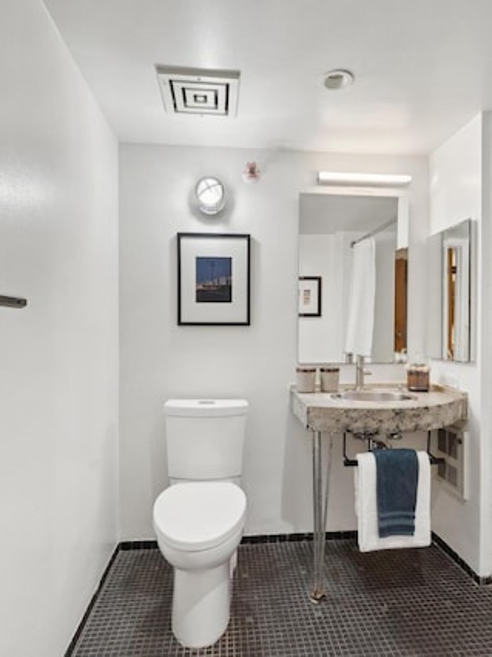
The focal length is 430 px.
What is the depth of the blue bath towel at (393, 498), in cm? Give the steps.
Edge pixels: (395, 448), (399, 536)
Actual span ≈ 38.9 cm
Apparent span = √((399 - 395)² + (536 - 448)²) = 88 px
Distance = focal length × actual span / apparent span = 430 × 38.9 / 88 = 190.1 cm
